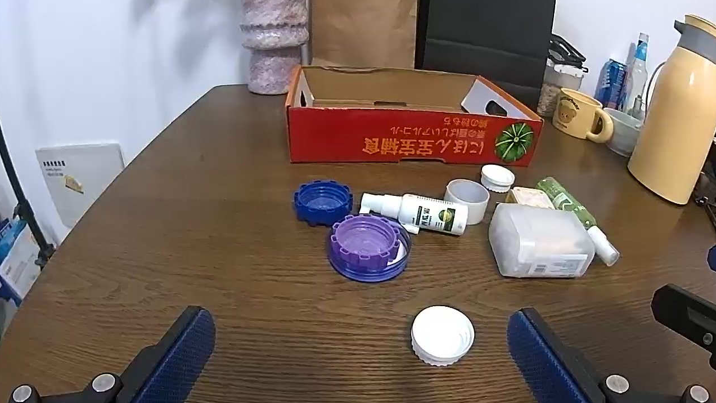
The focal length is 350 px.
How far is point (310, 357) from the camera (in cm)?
20.1
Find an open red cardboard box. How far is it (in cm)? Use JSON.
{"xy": [408, 138], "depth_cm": 39.5}
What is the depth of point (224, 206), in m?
0.33
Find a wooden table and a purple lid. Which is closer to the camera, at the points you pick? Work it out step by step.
Wooden table: pixel (250, 391), depth ≈ 17.8 cm
Purple lid: pixel (366, 245), depth ≈ 26.7 cm
Comparison: 17.8 < 26.7
Closer to the camera: wooden table
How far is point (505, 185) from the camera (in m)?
0.37
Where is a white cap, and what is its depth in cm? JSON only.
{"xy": [442, 335], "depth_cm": 20.2}
